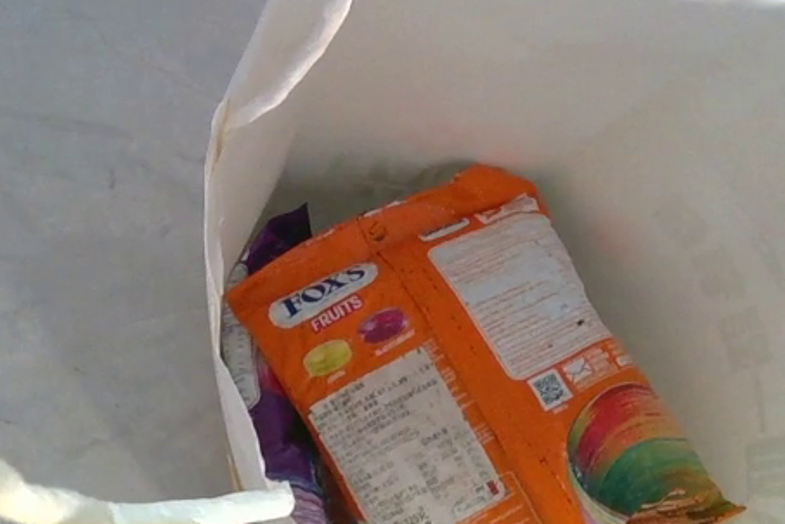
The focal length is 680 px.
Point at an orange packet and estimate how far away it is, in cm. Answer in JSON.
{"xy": [467, 394], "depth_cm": 24.0}
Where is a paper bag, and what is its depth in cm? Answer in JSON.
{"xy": [728, 172], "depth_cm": 21.9}
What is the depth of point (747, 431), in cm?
23.0
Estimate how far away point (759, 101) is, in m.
0.198
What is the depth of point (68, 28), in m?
0.399
